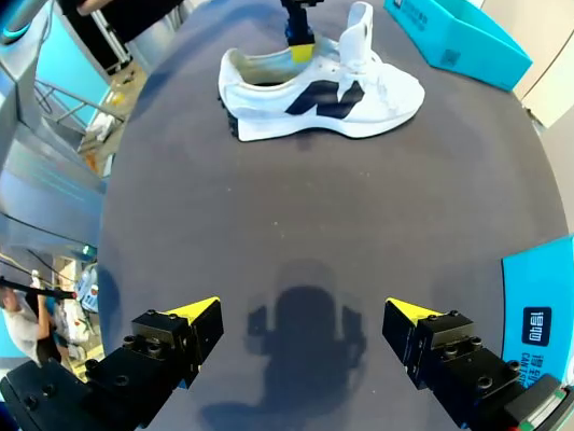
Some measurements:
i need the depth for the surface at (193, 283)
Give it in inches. Around 10.1 inches.
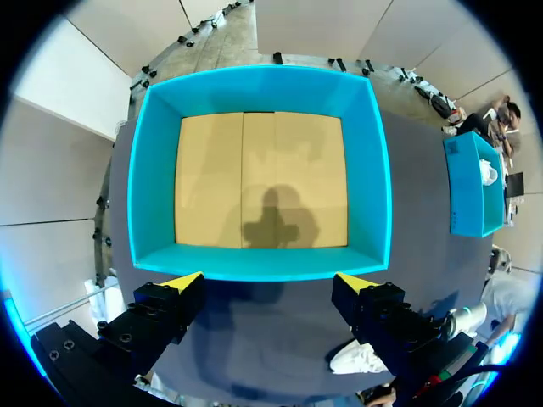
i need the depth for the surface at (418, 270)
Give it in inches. Around 13.6 inches.
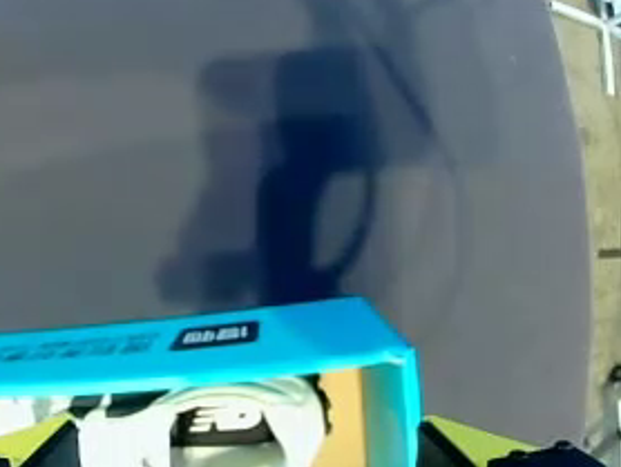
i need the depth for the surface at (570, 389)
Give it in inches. Around 16.0 inches.
